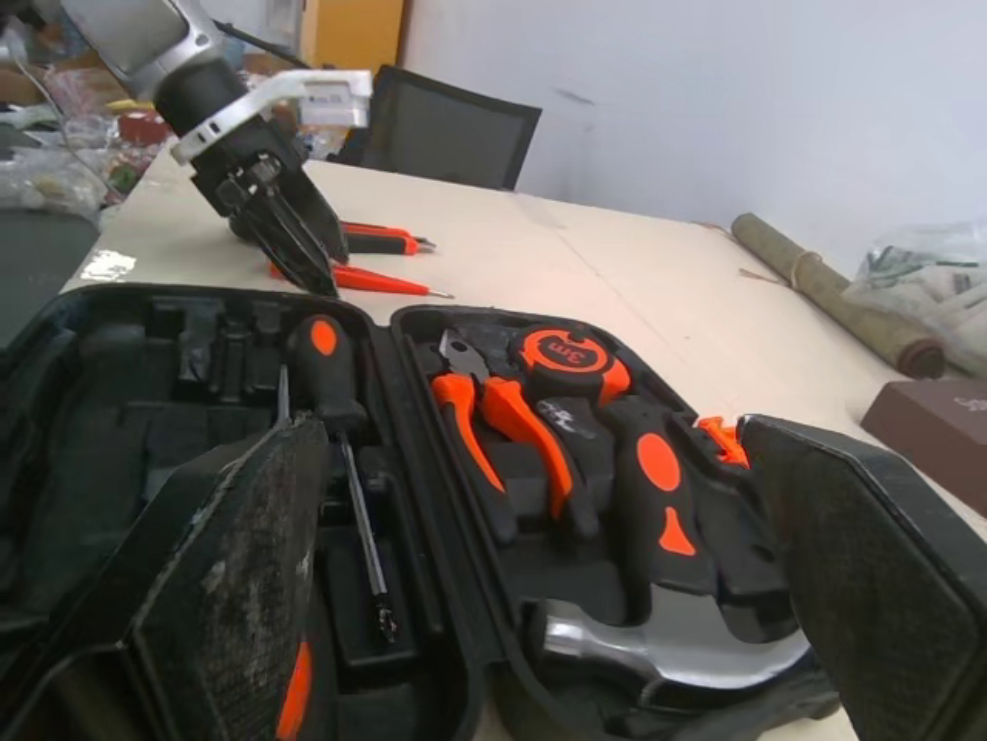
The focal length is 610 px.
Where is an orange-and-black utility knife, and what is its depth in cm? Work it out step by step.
Location: (563, 362)
Edge pixels: (514, 355), (628, 373)
Size in the image = sqrt((628 - 514)**2 + (373 - 355)**2) = 115 px
Physical size ~ 6.2 cm
Distance from the camera = focal length * physical size / size in the image = 610 * 6.2 / 115 = 32.9 cm
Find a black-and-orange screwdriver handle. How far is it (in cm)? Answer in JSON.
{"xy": [454, 389], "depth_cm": 27.5}
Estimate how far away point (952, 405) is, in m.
0.393
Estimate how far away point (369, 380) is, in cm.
26.9
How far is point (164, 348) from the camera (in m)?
0.280
